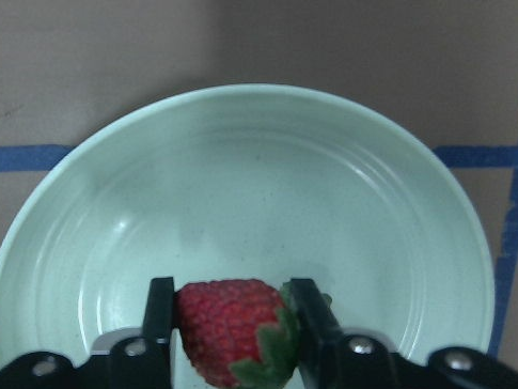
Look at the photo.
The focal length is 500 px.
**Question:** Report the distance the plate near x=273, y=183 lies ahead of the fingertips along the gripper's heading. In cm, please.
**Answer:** 4.7cm.

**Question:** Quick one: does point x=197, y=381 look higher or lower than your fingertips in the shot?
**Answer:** Lower.

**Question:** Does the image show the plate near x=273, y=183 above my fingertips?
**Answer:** Yes.

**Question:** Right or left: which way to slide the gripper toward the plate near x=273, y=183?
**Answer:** Right.

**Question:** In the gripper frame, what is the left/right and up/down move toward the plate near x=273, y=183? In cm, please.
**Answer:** Right 1.7cm, up 3.1cm.

